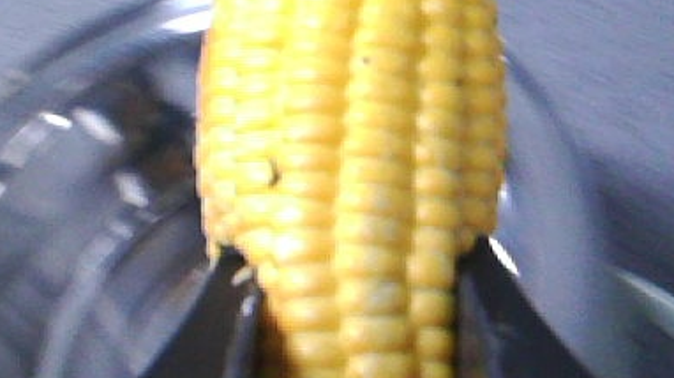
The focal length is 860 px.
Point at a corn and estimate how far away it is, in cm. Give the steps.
Position in the image: (350, 129)
Opposite edges: (198, 118), (503, 118)
Span in pixels = 503 − 198 = 305 px
Real span ≈ 4.0 cm
Depth = focal length × real span / span in pixels = 860 × 4.0 / 305 = 11.3 cm
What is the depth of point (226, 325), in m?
0.089
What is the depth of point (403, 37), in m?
0.108
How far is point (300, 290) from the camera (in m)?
0.095
